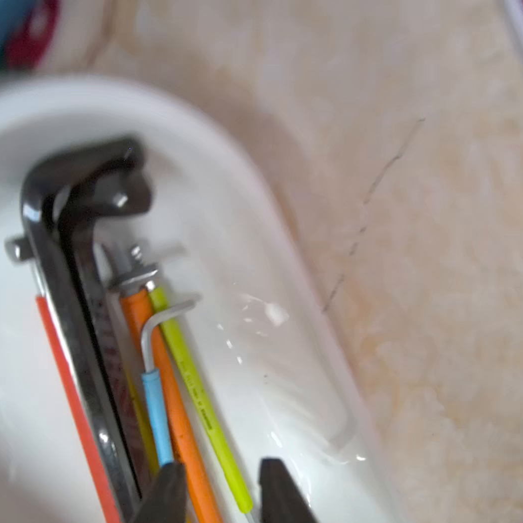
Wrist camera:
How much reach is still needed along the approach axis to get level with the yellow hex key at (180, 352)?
About 6.3 cm.

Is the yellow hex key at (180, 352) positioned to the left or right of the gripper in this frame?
Left.

